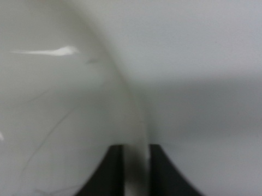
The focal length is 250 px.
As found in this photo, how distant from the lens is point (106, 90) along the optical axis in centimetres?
11.9

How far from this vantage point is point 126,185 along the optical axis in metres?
0.125

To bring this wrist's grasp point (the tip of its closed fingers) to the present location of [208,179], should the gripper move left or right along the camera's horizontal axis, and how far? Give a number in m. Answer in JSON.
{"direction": "right", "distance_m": 0.035}

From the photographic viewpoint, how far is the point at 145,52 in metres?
0.117

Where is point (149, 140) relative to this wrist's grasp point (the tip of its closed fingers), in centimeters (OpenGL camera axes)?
(0.6, 1.2, -0.3)

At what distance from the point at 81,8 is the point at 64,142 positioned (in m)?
0.065

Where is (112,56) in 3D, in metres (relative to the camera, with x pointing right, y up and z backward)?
(-0.009, 0.020, -0.117)

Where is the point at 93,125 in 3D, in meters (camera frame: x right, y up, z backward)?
(-0.019, -0.014, -0.122)

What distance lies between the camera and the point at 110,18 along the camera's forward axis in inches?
4.53

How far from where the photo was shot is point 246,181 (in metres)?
0.124

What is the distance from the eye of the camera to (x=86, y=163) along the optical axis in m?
0.124

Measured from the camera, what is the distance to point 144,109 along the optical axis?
4.73 inches

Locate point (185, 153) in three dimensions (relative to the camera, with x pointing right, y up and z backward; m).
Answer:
(0.027, -0.027, -0.123)

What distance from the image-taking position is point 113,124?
0.121m

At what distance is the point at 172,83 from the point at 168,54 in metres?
0.014

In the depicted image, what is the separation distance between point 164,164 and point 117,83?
0.148 ft

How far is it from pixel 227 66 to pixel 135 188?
7.4cm

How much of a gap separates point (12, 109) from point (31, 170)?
1.29 inches

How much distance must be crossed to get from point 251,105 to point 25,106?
0.356ft

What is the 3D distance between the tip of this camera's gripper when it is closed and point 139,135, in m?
0.015

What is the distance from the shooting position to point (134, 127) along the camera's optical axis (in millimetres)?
121
